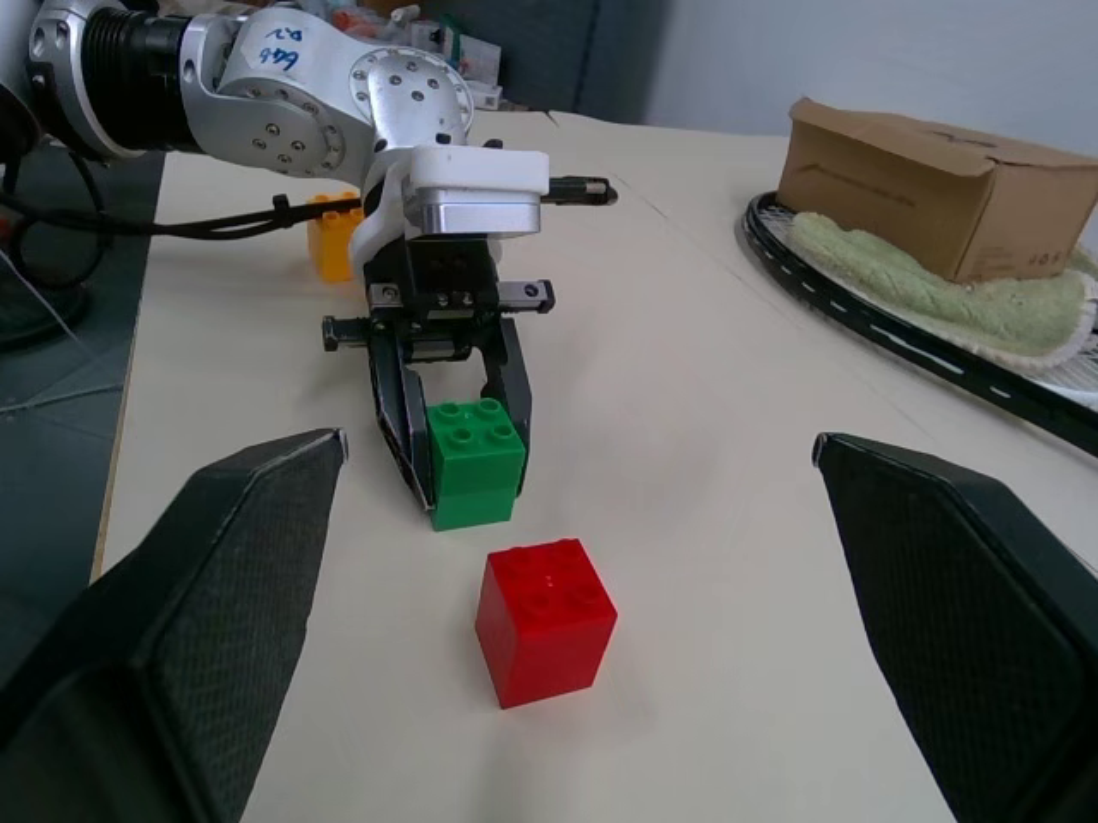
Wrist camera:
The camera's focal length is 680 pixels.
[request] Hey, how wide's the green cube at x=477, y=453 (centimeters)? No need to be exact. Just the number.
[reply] 3
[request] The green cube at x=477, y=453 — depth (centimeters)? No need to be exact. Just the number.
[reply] 23
